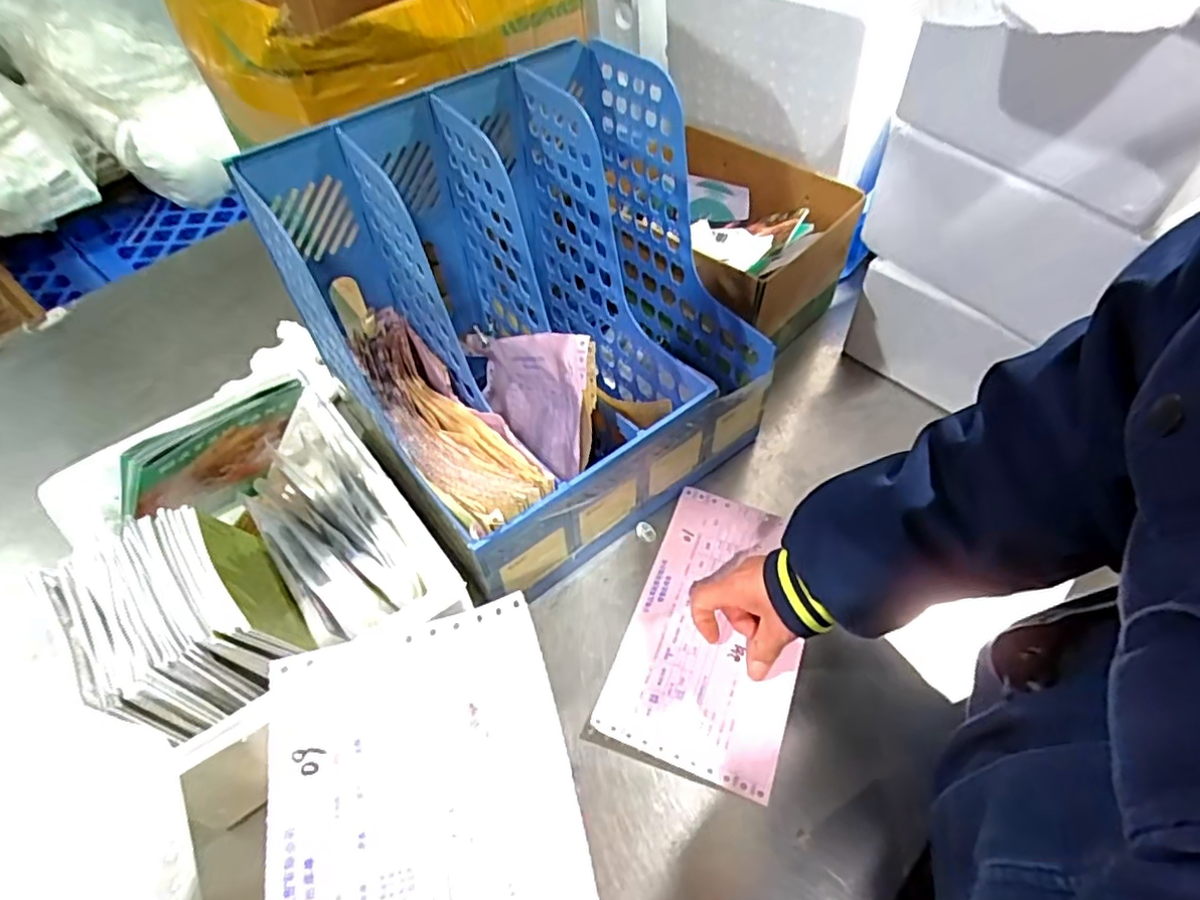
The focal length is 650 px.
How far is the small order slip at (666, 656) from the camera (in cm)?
55.4
